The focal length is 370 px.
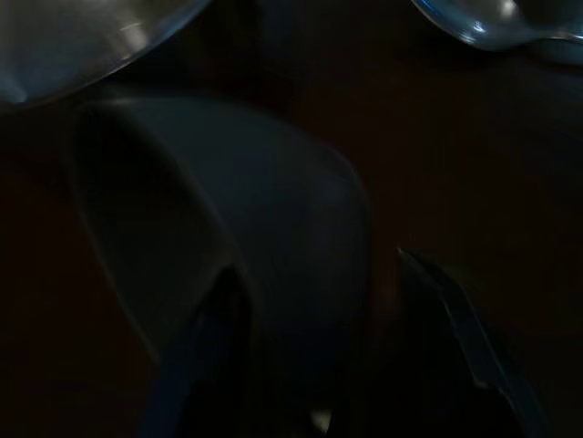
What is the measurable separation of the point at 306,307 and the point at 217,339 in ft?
0.069

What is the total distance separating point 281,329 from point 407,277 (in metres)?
0.036

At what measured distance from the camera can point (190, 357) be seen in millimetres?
69

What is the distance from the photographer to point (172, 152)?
0.235ft

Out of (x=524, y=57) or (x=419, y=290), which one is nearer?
(x=419, y=290)

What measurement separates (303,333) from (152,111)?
57 mm

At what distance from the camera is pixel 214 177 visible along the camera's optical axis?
0.074m

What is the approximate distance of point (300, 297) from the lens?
0.266ft

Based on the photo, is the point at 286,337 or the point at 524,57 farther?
the point at 524,57

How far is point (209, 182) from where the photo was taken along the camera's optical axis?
0.073 metres

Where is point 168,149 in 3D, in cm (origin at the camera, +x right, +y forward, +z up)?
(-2.4, 7.2, 1.3)

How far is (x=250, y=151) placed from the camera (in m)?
0.080

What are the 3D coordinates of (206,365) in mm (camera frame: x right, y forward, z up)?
(-16, 68, -28)

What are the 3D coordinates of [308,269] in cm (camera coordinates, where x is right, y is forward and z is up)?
(0.3, 8.5, -1.2)

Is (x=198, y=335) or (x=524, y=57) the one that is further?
(x=524, y=57)

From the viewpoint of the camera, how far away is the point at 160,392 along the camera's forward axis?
0.063m

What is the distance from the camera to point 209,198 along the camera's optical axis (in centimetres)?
7.1

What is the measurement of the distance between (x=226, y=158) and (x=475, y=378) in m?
0.063

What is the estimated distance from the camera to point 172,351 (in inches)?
2.77

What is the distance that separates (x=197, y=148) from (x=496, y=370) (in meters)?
0.070
